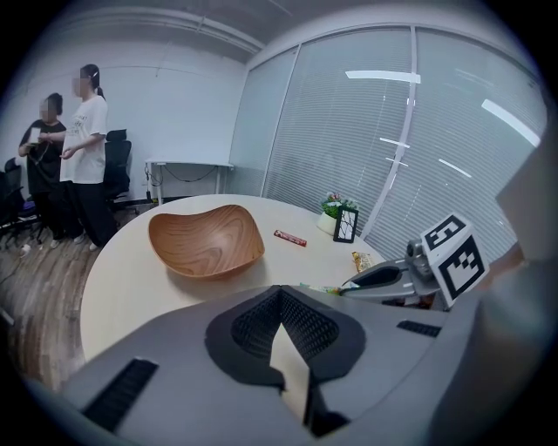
Does the gap between the lens and pixel x=276, y=201 exceed 1000 millimetres? Return a boolean.
false
Does the gap between the lens and pixel x=341, y=260 exceed 500 millimetres? Return a boolean.
false
Does the gap between the lens and pixel x=213, y=172 exceed 1000 millimetres? Return a boolean.
true
Does the gap between the lens and pixel x=270, y=233 exceed 300 millimetres? Return a boolean.
true
Does the gap between the lens and pixel x=222, y=187 exceed 5000 millimetres? Return a boolean.
false
